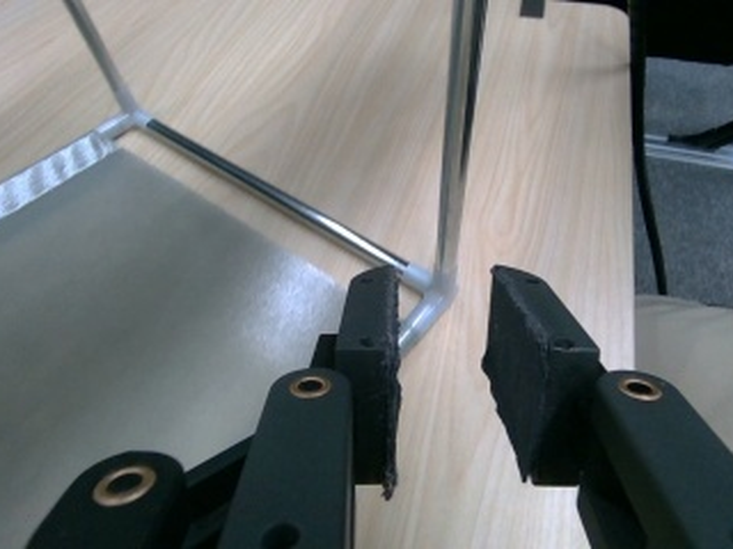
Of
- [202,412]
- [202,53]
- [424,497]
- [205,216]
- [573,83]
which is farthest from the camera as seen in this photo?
[202,53]

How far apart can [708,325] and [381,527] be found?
252 millimetres

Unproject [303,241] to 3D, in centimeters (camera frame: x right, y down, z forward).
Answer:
(-3.5, -1.9, 28.5)

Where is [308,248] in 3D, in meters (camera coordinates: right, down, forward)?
(-0.032, -0.015, 0.282)

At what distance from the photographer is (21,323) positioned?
26.3 cm

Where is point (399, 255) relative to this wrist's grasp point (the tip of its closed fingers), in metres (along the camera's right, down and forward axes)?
(0.001, -0.018, 0.162)

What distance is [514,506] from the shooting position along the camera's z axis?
192mm

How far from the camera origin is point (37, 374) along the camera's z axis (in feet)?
0.803

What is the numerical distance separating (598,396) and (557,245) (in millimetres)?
218

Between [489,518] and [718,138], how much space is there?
1378mm

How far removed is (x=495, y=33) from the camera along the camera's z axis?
0.417 meters

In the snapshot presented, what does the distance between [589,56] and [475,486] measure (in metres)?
0.352

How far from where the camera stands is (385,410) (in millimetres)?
78

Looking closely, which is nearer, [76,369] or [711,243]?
[76,369]

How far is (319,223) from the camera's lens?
28.8 centimetres

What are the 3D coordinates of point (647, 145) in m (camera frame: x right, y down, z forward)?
(0.725, -0.335, 1.231)

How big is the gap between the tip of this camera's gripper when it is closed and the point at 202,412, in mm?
155

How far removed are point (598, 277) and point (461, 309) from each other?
0.254ft

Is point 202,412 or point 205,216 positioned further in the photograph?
point 205,216

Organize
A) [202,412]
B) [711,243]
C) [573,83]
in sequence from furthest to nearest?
[711,243], [573,83], [202,412]

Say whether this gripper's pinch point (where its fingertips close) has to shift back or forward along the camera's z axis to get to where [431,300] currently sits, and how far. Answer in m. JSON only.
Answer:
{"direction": "forward", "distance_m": 0.138}

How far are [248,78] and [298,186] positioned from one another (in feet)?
0.447

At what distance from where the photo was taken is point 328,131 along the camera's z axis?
34.5cm

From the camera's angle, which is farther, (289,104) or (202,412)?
(289,104)

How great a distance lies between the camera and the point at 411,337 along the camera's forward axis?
0.785 ft

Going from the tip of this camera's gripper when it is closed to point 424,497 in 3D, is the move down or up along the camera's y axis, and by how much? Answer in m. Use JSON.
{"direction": "down", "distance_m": 0.082}

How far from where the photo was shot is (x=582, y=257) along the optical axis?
10.43 inches
